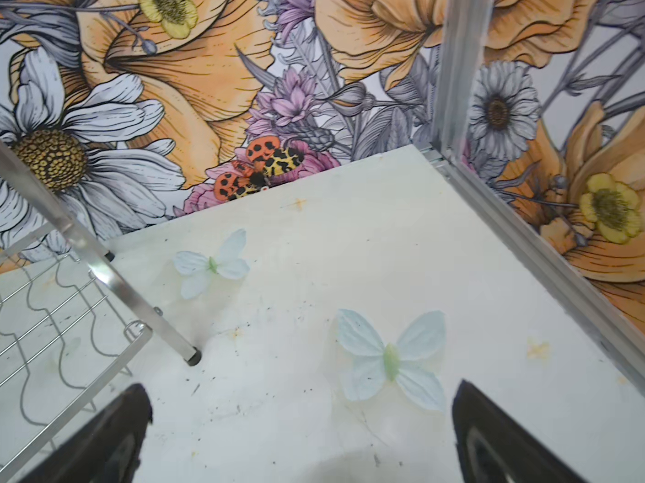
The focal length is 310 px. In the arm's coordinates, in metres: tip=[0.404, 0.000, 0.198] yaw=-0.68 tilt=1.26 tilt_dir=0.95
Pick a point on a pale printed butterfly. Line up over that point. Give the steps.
Pale printed butterfly: pixel (382, 363)
Spot straight below the gripper: below the picture
Offset right in the picture ~ 0.042 m
Offset up in the picture ~ 0.083 m
Picture right, in the arm's axes = (cos(yaw), sin(yaw)) = (cos(-0.68), sin(-0.68)) = (0.778, -0.629)
Picture up, in the arm's axes = (-sin(yaw), cos(yaw)) = (0.629, 0.778)
Move = offset right * picture right + offset up * picture up = 0.042 * (0.778, -0.629) + 0.083 * (0.629, 0.778) = (0.085, 0.038) m
New position = tip + move = (0.404, 0.000) + (0.085, 0.038) = (0.489, 0.038) m
Length of the move = sqrt(0.085**2 + 0.038**2) = 0.093 m
Lined up already (within 0.02 m)? 0.093 >= 0.02, so no
